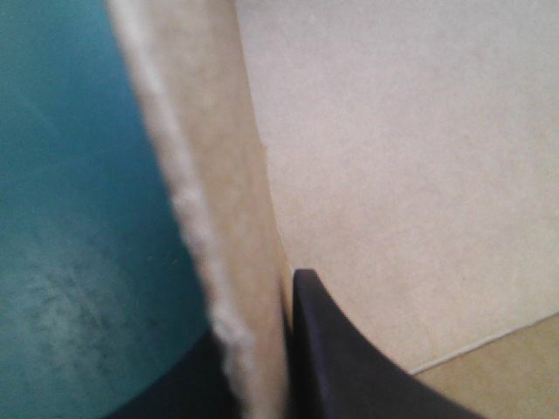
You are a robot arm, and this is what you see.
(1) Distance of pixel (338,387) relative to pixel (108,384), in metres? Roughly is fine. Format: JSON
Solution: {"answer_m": 0.13}
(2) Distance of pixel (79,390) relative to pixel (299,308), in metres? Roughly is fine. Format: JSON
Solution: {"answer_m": 0.12}
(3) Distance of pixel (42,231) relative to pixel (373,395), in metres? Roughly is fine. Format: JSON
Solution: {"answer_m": 0.12}
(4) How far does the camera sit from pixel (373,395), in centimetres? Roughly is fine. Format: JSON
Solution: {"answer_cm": 6}
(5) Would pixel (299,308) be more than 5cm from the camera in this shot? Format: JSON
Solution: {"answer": true}
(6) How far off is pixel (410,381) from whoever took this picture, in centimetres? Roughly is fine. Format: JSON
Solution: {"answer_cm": 7}
